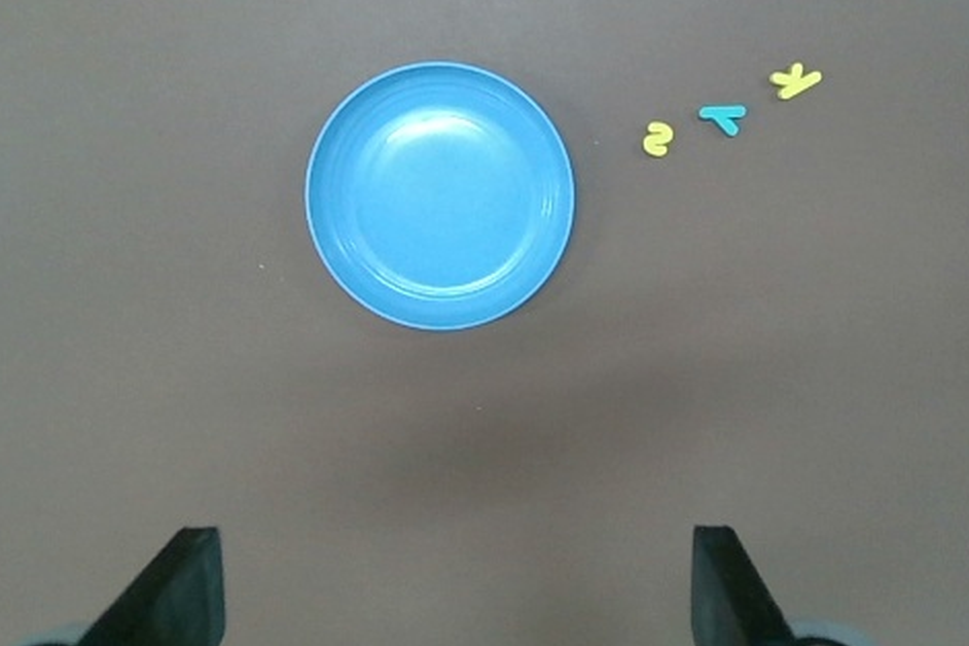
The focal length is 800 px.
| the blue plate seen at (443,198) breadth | 0.197 metres |
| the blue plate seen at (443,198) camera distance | 0.603 metres |
